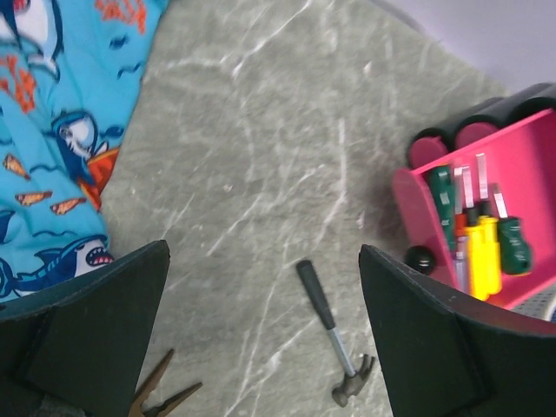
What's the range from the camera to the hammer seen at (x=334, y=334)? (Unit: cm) 37.8cm
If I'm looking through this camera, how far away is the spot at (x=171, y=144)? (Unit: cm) 30.2cm
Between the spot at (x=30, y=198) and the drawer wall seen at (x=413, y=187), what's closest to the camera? The spot at (x=30, y=198)
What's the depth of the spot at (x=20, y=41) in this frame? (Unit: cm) 23.1cm
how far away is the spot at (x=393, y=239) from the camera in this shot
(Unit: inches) 17.5in
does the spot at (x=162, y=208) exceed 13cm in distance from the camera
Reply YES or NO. YES
